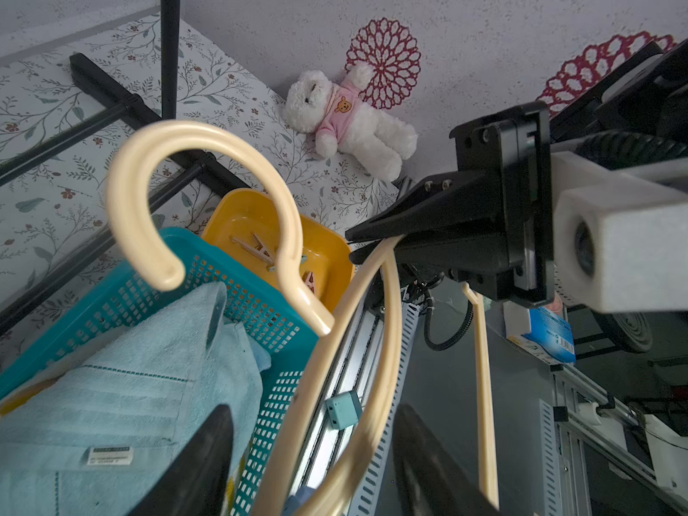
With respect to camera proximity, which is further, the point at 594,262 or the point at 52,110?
the point at 52,110

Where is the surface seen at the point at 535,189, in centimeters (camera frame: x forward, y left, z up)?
(14.2, -8.7, 3.0)

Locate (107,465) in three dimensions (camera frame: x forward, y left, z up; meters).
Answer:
(0.218, 0.192, -0.158)

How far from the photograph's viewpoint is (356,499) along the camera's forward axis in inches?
2.41

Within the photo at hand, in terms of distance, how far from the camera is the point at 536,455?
23.86 inches

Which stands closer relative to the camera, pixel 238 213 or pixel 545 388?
pixel 238 213

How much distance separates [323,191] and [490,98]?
15.23 inches

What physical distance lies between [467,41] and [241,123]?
1.533ft

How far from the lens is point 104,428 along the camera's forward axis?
0.738 feet

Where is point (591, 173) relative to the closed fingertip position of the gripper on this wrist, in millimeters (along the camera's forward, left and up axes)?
(20, -99, 79)

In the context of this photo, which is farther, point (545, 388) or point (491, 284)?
point (545, 388)

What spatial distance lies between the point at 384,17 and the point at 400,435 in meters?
0.717

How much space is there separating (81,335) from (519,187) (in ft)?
1.259

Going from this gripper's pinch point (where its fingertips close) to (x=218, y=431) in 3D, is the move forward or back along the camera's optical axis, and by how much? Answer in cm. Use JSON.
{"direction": "back", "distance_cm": 1.9}

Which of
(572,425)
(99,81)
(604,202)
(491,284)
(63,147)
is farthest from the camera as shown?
(572,425)

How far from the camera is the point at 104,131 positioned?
44.5cm

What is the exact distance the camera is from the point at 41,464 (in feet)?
0.638

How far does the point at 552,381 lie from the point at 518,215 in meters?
0.760

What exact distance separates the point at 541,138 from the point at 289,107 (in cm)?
60.1

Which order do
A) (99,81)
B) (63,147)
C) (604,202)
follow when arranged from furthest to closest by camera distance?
1. (99,81)
2. (63,147)
3. (604,202)

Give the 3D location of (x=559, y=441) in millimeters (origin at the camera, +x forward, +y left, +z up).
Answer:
(650, -445, -359)

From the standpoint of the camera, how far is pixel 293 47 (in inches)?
27.15

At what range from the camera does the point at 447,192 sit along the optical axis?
6.05 inches

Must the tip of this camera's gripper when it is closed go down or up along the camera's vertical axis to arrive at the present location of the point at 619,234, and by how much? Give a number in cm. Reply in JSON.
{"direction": "up", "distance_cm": 5.6}

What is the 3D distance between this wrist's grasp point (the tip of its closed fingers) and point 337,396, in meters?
0.369

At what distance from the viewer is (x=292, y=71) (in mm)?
713

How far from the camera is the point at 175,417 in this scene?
0.858 feet
